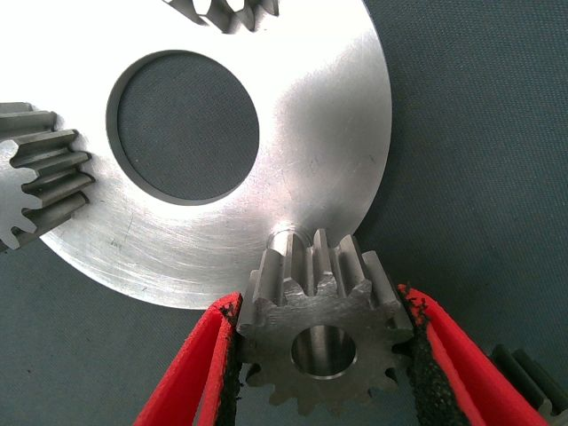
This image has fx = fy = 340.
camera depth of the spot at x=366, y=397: 8.2 centimetres.
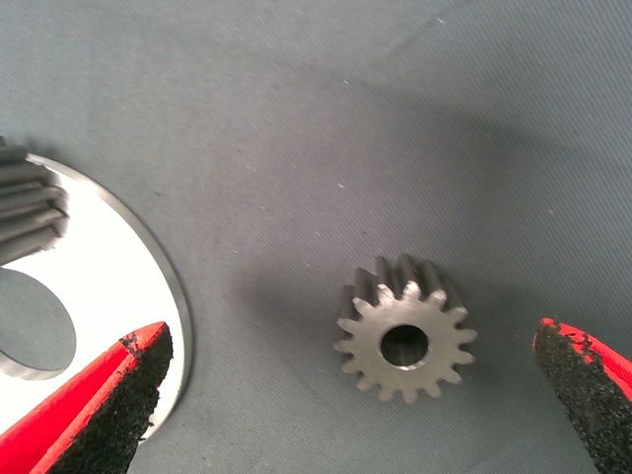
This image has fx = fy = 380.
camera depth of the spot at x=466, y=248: 12.7 centimetres.
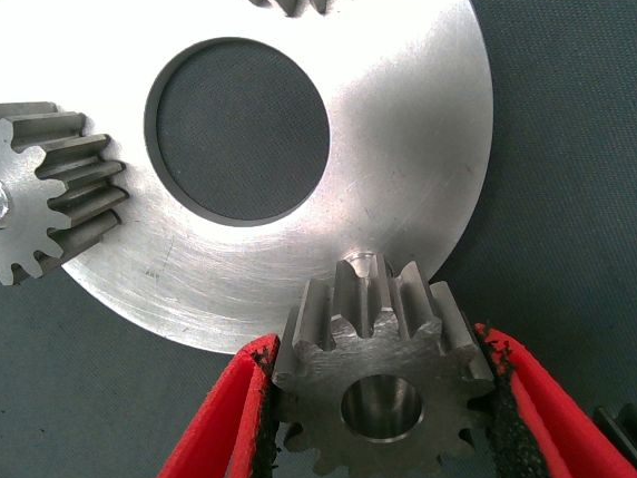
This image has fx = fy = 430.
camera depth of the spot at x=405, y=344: 7.5 centimetres.
